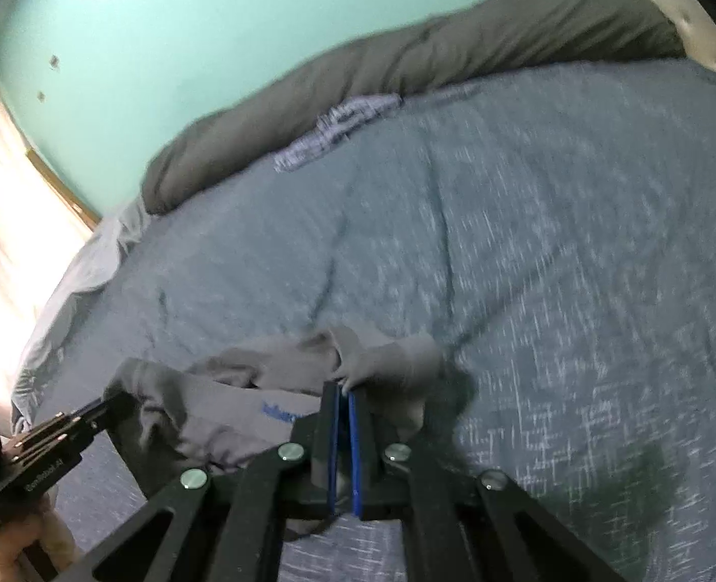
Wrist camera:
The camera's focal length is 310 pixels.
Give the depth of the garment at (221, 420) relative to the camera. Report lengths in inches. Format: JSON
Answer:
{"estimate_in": 6.6}
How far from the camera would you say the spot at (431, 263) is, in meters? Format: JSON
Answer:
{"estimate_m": 0.245}
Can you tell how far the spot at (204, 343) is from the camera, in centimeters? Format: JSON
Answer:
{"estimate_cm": 31.4}
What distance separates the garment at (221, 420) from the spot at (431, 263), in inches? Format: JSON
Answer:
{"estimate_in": 7.5}
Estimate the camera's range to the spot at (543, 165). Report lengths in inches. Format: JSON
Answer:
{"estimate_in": 10.6}
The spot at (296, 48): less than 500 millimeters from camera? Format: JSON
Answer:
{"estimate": false}
